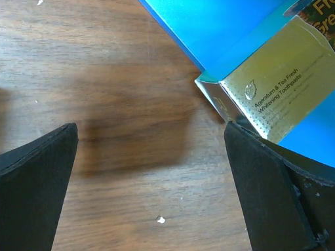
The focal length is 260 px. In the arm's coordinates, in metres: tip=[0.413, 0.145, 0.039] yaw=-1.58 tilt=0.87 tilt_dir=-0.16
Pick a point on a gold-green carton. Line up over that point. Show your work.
Gold-green carton: at (278, 101)
Going straight down, the gripper lands at: (144, 123)
Gap right in the picture ≈ 0.062 m
Gap up in the picture ≈ 0.017 m
Picture right, in the arm's axes = (cos(yaw), sin(yaw)) = (cos(-1.58), sin(-1.58)) = (-0.009, -1.000)
Picture up, in the arm's axes = (-sin(yaw), cos(yaw)) = (1.000, -0.009)
Move = gap right · picture right + gap up · picture up = 0.062 · (-0.009, -1.000) + 0.017 · (1.000, -0.009) = (0.016, -0.062) m
Goal = tip + move = (0.413, 0.145) + (0.016, -0.062) = (0.429, 0.083) m
Length of the move = √(0.016² + (-0.062)²) = 0.064 m
Lined up to begin with (within 0.02 m)? 0.064 ≥ 0.02, so no
